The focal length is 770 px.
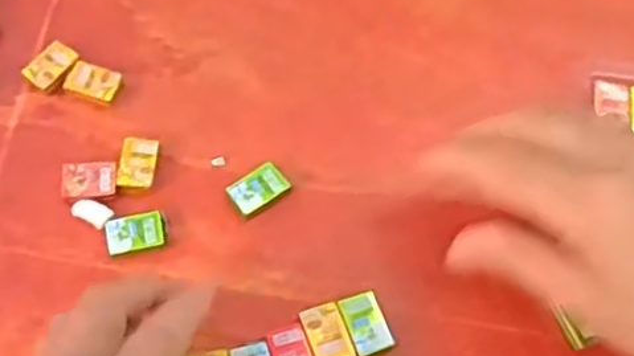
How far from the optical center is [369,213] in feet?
1.172

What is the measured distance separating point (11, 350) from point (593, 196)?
0.236 m

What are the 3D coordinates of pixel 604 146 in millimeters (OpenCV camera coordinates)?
(98, -11, 283)

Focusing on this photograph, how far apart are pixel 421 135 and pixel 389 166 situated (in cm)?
2.3

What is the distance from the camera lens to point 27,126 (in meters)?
0.359

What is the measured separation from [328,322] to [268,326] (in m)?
0.026

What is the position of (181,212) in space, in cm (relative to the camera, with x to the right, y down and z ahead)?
(-6.3, 1.6, 35.1)

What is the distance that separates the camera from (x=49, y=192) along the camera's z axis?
0.348m

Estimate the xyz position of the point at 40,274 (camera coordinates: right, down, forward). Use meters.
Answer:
(-0.124, 0.044, 0.334)

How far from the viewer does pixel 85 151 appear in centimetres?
35.6

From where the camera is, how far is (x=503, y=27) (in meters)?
0.410

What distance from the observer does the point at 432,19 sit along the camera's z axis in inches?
15.99

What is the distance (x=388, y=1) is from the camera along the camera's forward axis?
15.99 inches

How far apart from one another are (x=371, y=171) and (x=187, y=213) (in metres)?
0.088

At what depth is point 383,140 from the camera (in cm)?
37.1

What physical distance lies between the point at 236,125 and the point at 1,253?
0.414ft

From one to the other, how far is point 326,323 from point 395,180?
0.074 metres

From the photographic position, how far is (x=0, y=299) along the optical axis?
0.328 meters
